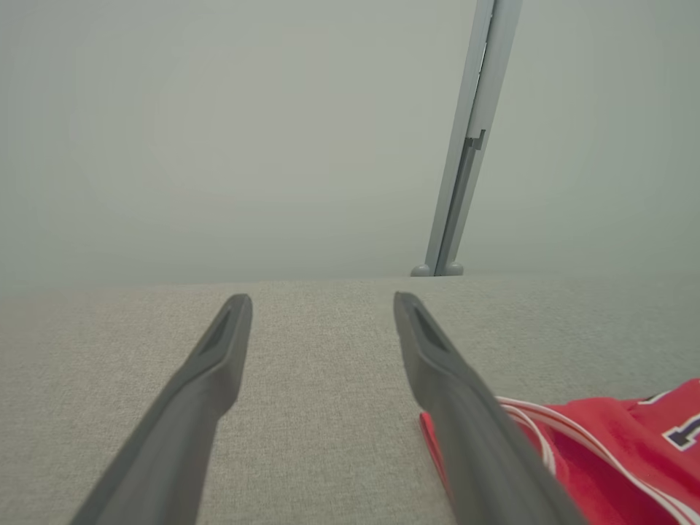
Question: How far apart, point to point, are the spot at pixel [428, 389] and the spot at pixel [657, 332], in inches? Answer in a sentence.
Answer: The straight-line distance between the spot at pixel [428, 389] and the spot at pixel [657, 332] is 15.4 inches.

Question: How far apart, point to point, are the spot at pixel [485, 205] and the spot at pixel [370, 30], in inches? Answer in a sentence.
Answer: The straight-line distance between the spot at pixel [485, 205] and the spot at pixel [370, 30] is 15.0 inches.

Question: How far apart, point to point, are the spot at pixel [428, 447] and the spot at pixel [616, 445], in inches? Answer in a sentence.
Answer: The straight-line distance between the spot at pixel [428, 447] and the spot at pixel [616, 445] is 4.0 inches.

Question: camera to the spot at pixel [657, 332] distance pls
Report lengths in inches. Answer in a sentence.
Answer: Relative to the camera, the spot at pixel [657, 332] sits at a depth of 13.7 inches.

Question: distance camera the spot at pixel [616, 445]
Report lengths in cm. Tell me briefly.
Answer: The depth of the spot at pixel [616, 445] is 19.4 centimetres.

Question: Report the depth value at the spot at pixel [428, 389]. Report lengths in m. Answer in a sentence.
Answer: The range from the camera to the spot at pixel [428, 389] is 0.080 metres.

